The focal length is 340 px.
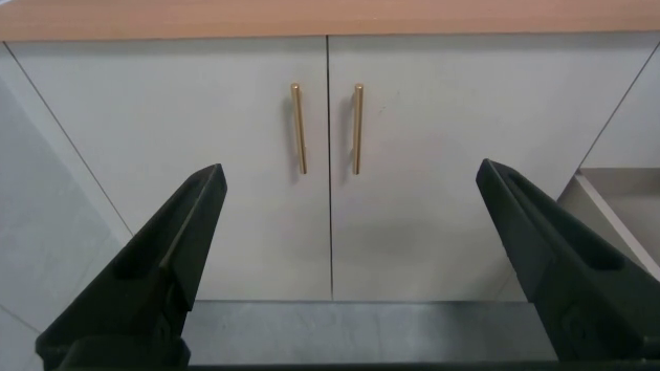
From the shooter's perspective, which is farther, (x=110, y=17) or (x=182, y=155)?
(x=182, y=155)

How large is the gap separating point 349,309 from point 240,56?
723mm

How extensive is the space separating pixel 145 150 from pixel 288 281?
1.327ft

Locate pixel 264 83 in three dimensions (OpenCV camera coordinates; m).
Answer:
(-0.081, -0.125, 0.415)

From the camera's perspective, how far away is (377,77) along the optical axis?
41.2 centimetres

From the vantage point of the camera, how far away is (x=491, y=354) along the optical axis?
826 millimetres

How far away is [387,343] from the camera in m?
0.846

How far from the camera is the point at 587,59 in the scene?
40.1cm

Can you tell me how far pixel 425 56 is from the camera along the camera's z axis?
394 millimetres

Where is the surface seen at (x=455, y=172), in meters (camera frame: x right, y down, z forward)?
(0.193, -0.021, 0.527)

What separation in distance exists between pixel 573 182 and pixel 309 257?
48.6 centimetres

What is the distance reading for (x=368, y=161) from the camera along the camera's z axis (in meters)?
0.507

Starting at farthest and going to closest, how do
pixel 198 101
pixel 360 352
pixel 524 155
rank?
pixel 360 352 → pixel 524 155 → pixel 198 101

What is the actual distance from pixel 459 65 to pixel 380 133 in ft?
0.422

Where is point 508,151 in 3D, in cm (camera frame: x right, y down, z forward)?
(26.2, -5.0, 49.9)

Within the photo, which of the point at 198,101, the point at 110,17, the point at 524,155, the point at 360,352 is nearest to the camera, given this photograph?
the point at 110,17

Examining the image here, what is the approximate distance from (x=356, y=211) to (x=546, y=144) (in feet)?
0.993

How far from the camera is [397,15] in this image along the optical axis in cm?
35.2

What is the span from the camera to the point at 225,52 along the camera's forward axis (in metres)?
0.389

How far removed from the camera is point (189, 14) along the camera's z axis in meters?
0.352

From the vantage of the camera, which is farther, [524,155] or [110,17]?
[524,155]

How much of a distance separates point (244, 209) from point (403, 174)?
0.270 metres

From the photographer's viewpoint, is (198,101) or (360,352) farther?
(360,352)
